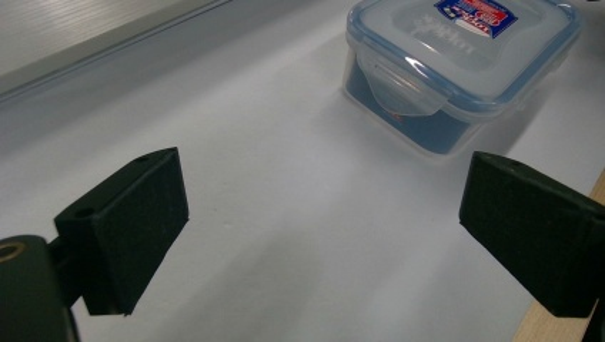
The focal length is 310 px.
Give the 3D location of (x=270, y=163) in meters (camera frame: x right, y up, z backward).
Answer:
(-0.017, 0.004, -0.168)

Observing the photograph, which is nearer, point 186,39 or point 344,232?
point 344,232

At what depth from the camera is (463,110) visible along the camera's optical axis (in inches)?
5.49

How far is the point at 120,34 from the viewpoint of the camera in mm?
197

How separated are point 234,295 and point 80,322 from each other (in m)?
0.06

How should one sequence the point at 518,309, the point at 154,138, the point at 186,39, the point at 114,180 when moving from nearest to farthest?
the point at 114,180, the point at 518,309, the point at 154,138, the point at 186,39

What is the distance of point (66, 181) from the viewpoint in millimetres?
152

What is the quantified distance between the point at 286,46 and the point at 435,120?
12.1cm

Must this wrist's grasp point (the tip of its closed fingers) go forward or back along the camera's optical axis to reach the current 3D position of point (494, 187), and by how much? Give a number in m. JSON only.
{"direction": "back", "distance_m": 0.028}

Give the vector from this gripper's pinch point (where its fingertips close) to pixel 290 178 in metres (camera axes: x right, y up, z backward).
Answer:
(-0.016, -0.002, -0.052)

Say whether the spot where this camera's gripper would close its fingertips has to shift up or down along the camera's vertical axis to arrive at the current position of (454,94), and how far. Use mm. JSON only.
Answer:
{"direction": "up", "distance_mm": 36}

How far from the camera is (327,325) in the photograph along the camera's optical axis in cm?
12.8

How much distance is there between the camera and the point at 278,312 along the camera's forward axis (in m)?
0.13

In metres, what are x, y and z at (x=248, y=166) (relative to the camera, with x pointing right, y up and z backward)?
(-0.029, 0.003, -0.166)

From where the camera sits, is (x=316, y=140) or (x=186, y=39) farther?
(x=186, y=39)

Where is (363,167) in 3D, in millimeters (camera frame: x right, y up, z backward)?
(33, 2, -172)

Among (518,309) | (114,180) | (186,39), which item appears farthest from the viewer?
(186,39)

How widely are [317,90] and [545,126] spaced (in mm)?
152

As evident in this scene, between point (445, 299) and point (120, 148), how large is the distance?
0.583 ft

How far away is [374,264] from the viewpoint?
14.3 centimetres

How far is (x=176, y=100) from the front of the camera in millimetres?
186

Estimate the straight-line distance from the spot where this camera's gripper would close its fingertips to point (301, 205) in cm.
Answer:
4.8

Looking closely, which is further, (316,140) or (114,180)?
(316,140)

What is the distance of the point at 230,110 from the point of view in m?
0.19

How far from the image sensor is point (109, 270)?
0.06 m

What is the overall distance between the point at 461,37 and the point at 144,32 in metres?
0.20

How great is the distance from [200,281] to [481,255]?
0.434 ft
